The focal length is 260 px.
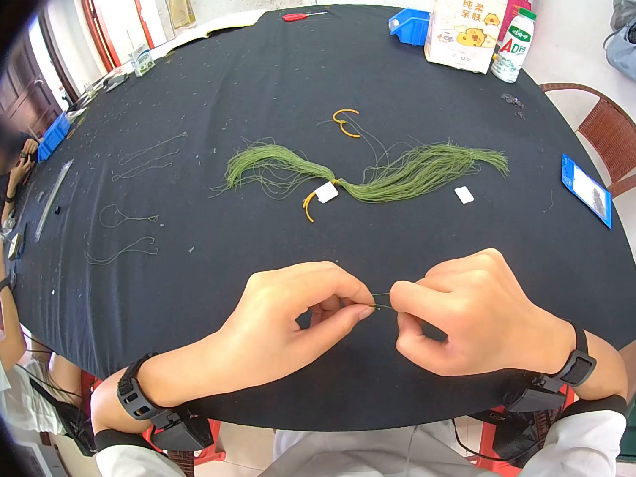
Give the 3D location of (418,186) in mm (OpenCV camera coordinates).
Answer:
(110, -59, 270)

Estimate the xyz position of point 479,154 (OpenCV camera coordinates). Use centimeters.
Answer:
(21.0, -11.6, 28.5)

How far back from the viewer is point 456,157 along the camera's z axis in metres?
0.285

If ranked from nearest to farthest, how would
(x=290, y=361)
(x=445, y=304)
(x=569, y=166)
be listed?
(x=445, y=304) → (x=290, y=361) → (x=569, y=166)

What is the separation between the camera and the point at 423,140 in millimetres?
303

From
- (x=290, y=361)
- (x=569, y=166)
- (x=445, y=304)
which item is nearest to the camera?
(x=445, y=304)

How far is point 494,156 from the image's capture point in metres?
0.283

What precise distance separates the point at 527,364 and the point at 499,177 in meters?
0.246

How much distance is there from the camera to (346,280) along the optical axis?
6.18 inches

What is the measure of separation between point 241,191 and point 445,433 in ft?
1.571

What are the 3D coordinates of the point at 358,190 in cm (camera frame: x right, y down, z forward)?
(4.2, -5.1, 27.1)

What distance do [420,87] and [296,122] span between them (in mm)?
222

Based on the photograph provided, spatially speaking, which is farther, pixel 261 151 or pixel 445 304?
pixel 261 151

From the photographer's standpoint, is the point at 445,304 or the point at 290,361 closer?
the point at 445,304

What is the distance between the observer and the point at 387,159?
288mm

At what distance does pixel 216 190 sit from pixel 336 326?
0.717ft

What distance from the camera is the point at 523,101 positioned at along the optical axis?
1.120 ft

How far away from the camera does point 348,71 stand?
0.391m

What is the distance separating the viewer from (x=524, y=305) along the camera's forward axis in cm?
12.0

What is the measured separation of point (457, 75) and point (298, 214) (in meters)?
0.429

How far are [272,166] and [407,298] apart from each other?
0.738 feet

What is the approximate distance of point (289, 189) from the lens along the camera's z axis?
0.280 m
